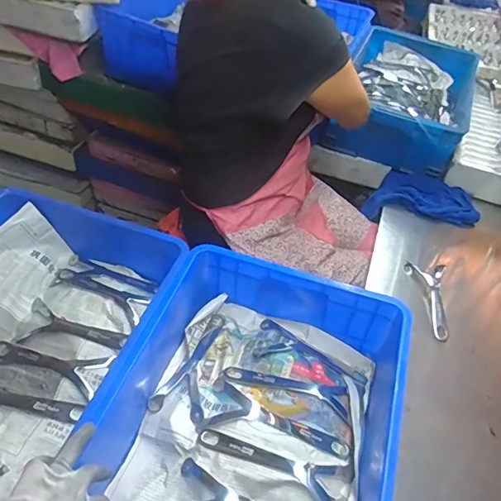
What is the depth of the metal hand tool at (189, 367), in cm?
74.4
